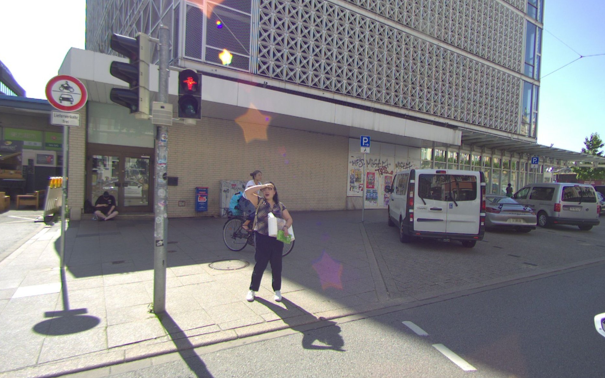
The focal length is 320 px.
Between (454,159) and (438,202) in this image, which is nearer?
(438,202)

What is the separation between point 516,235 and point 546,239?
2.57 ft

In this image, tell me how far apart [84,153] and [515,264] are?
1310 cm

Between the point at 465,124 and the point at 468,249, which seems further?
the point at 465,124

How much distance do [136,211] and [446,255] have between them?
1030cm

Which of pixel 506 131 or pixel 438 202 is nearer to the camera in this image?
pixel 438 202

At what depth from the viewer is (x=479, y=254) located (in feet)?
23.9

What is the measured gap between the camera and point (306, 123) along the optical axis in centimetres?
1517

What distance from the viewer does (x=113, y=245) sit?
22.9 feet

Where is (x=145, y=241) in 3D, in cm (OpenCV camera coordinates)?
(-374, 119, 754)

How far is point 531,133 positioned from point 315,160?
1937cm

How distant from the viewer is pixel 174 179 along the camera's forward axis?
475 inches

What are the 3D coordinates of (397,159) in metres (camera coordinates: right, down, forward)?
(5.51, -1.65, 18.35)

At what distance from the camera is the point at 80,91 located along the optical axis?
5.48m

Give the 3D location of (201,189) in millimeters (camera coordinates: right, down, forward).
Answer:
(-3971, 27, 12426)

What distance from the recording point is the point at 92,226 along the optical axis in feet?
31.3

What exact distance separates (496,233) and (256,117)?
9886mm

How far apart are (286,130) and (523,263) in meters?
10.4

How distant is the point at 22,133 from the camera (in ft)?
59.7

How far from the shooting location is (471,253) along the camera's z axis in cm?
731

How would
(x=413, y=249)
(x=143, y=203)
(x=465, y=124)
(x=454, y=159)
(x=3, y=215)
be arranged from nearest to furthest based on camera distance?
(x=413, y=249), (x=3, y=215), (x=143, y=203), (x=465, y=124), (x=454, y=159)

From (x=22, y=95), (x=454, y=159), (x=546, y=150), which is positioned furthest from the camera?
(x=546, y=150)

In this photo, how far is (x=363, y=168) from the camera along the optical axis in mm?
17078
